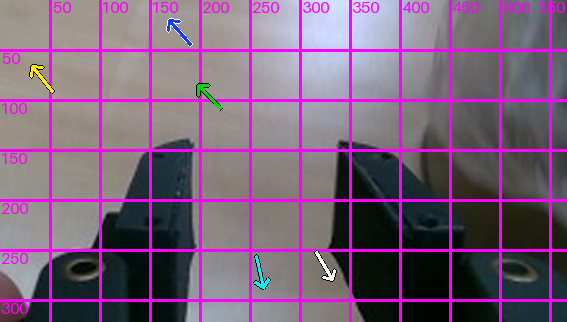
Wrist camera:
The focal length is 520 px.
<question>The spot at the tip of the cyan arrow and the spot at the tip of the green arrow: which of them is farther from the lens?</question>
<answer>The more distant is the spot at the tip of the green arrow.</answer>
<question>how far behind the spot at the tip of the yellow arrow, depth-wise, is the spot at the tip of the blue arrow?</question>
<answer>The spot at the tip of the blue arrow is farther by 3.2 cm.</answer>
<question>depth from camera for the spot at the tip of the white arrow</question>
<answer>Around 16.6 cm.</answer>
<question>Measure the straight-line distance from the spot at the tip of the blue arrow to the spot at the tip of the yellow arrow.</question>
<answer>~6.0 cm</answer>
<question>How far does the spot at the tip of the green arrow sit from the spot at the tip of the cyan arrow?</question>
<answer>I'd say 8.3 cm.</answer>
